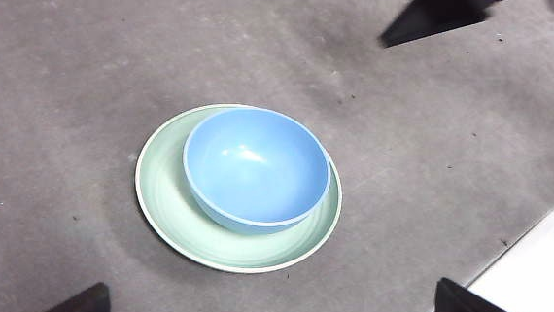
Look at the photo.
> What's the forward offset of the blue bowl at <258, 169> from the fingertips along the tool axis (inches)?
Approx. 13.0 in.
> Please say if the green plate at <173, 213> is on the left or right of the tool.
Left.
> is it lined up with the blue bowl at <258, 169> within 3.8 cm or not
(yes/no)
No.
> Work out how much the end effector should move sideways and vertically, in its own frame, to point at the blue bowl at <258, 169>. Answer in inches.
Left 0.7 in; down 2.8 in.
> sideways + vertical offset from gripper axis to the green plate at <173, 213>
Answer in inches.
Left 3.7 in; down 3.7 in.
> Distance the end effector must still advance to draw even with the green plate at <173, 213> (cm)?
Approx. 26.9 cm.
